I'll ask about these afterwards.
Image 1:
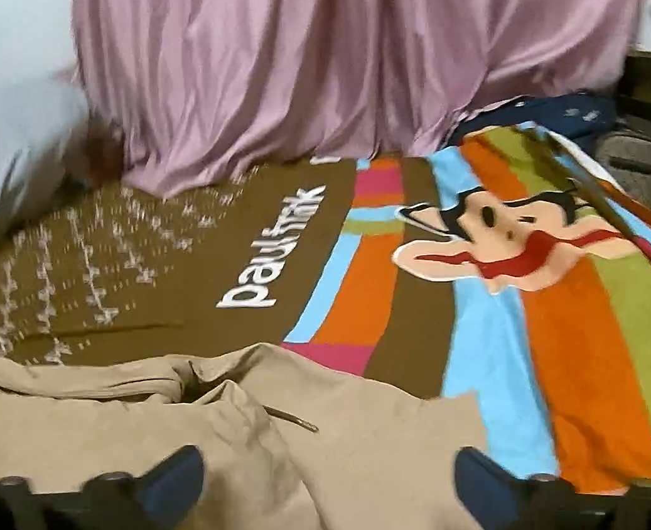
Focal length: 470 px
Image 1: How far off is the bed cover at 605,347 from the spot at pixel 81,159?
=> 136.5 cm.
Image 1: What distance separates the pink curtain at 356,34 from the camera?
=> 110.6 cm.
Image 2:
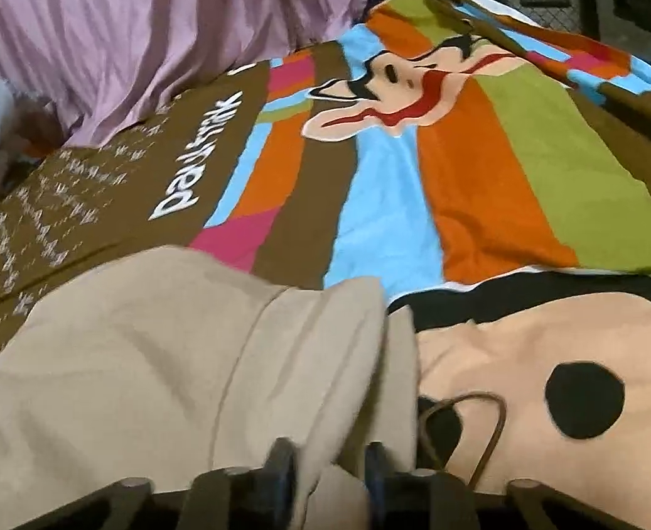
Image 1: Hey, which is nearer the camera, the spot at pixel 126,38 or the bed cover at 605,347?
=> The bed cover at 605,347.
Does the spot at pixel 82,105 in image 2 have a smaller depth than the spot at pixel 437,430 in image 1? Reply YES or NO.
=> NO.
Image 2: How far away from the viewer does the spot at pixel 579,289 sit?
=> 21.6 cm.
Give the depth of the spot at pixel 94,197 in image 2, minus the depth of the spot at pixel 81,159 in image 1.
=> -55.9 cm.
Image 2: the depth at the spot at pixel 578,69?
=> 38.7 cm.
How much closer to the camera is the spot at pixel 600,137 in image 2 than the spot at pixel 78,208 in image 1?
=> 65.0 cm.
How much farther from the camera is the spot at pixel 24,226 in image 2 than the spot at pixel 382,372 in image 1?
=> 31.3 cm.
